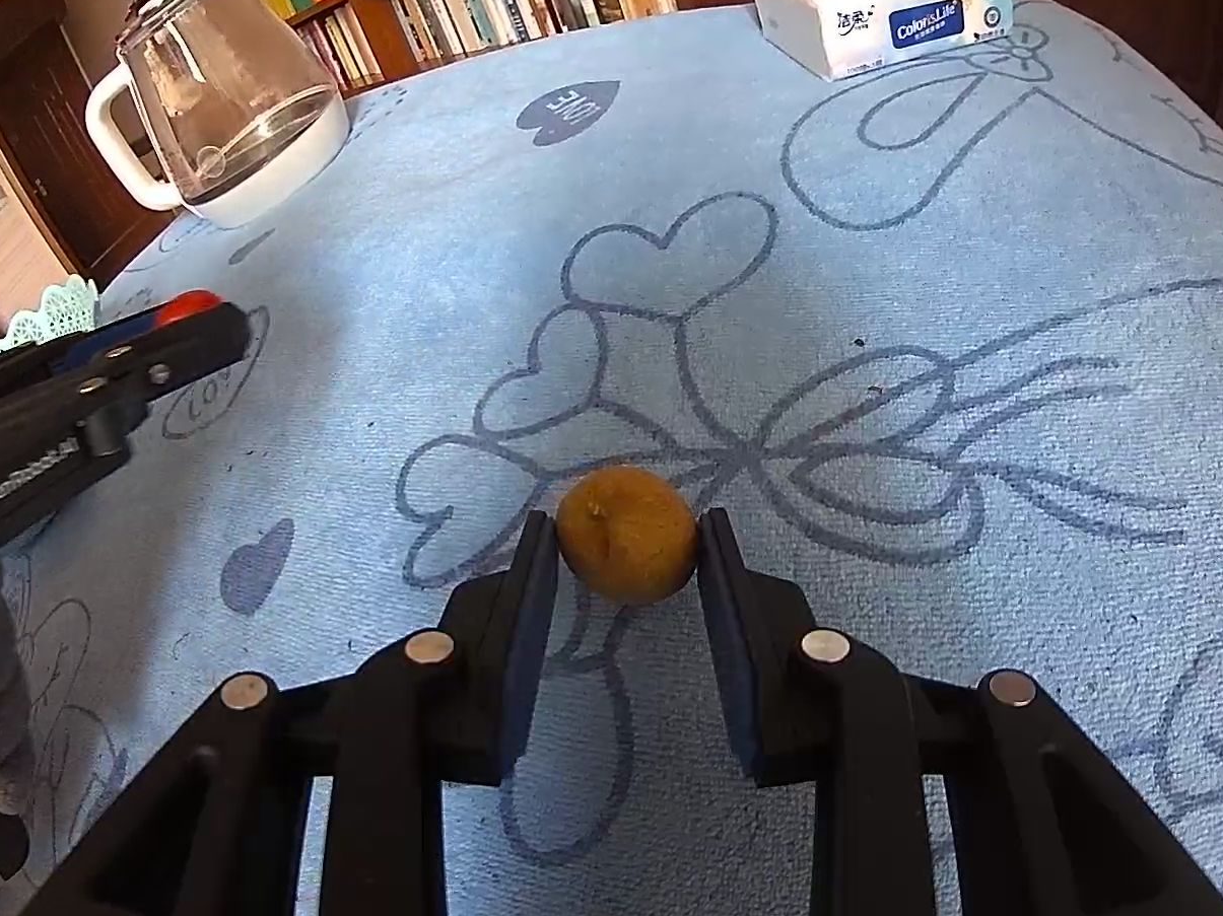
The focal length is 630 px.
To find the kettle in a copy of this photo flipped top-to-bottom, should you look on the right or left?
1) left
2) right
1
In the camera image, the brownish-yellow round fruit located at [623, 521] is absent from which side of the kettle: left or right?
1) left
2) right
1
If the screen darkens row by row starting at the bottom, which of the kettle or the brownish-yellow round fruit located at [623, 521] goes dark first?
1) the brownish-yellow round fruit
2) the kettle
1
Pulled directly away from the camera, would the brownish-yellow round fruit located at [623, 521] lead the way ahead of the kettle?
1) yes
2) no
2
If the kettle were picked up and set down right beside the brownish-yellow round fruit located at [623, 521], would it have moved mostly away from the camera or toward the camera?
1) toward the camera
2) away from the camera
1
